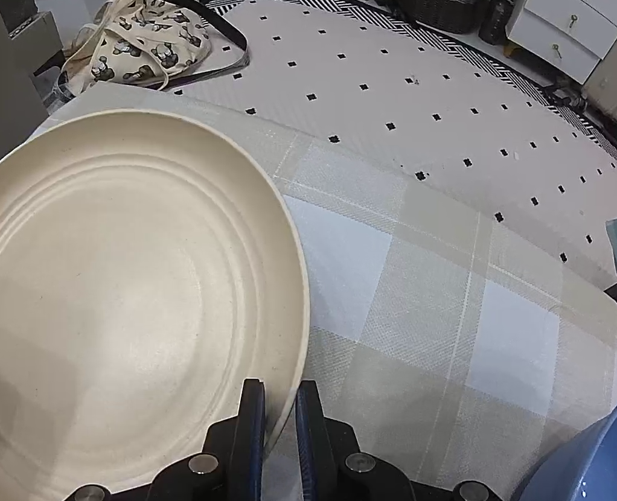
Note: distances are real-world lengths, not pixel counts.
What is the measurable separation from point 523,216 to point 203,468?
86.3 centimetres

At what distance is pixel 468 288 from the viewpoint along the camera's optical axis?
23.3cm

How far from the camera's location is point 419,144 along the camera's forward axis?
79.5cm

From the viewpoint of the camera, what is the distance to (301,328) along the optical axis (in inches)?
5.02

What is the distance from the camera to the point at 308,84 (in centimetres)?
85.1

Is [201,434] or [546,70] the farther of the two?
[546,70]

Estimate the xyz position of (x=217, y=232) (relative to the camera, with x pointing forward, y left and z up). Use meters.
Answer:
(0.164, 0.041, 0.009)

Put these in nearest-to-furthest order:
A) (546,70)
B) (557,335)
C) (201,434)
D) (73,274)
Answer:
(201,434), (73,274), (557,335), (546,70)

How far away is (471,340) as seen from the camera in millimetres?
216

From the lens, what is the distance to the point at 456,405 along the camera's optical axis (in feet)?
0.644

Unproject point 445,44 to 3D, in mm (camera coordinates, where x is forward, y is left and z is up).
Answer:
(1072, -476, 718)

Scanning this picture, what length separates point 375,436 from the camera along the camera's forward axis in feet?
0.604

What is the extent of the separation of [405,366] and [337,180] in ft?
0.439

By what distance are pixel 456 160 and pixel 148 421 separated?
82.6 centimetres

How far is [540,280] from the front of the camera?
9.63 inches

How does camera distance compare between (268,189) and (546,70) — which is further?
(546,70)

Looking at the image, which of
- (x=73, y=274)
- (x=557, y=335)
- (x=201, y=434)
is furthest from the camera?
(x=557, y=335)

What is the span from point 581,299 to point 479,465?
164mm

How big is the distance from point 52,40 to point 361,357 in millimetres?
1008

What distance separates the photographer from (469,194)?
750mm

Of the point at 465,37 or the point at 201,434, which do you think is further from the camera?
the point at 465,37

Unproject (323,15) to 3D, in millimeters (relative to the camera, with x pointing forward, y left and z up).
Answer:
(1056, -68, 789)

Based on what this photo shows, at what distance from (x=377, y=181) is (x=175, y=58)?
0.780m
